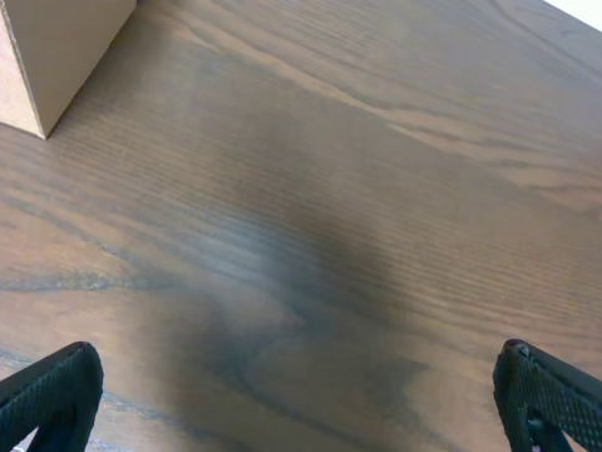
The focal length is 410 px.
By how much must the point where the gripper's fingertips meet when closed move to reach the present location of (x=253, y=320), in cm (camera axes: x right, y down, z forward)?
(-2.5, 1.9, 13.6)

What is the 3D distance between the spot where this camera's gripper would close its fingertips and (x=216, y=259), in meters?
0.152

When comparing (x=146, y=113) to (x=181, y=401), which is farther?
(x=146, y=113)

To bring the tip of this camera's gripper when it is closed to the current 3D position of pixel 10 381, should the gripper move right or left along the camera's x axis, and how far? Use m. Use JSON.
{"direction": "left", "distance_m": 0.053}

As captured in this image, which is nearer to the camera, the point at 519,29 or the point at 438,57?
the point at 438,57

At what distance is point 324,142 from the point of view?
304mm

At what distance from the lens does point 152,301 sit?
8.50 inches

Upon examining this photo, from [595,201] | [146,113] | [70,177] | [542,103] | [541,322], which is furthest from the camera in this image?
[542,103]

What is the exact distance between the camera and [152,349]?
206 mm

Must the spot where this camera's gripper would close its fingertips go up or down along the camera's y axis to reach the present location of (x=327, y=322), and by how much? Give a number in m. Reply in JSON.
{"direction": "down", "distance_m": 0.023}

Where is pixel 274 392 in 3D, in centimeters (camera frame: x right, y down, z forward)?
(-1.4, 8.9, 21.8)

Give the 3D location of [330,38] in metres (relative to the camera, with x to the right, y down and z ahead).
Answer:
(0.026, -0.166, 0.360)

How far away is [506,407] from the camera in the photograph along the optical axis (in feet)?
0.289

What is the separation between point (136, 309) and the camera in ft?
0.694

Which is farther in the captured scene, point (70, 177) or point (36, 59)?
point (70, 177)

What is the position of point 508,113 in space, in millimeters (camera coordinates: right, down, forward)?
(205, -111, 403)

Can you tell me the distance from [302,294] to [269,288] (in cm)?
2.1

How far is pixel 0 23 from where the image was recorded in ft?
0.541

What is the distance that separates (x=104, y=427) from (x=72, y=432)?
0.118 meters

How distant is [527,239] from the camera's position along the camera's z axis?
33.6 cm

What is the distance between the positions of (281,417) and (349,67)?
279 mm

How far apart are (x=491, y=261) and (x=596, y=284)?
0.108 m

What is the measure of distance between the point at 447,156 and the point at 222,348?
0.243 m

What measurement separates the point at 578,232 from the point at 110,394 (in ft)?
1.261

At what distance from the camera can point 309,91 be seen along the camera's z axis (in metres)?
0.322

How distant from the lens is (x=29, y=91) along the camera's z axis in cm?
19.9

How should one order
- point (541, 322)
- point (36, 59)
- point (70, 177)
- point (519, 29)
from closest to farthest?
point (36, 59)
point (70, 177)
point (541, 322)
point (519, 29)
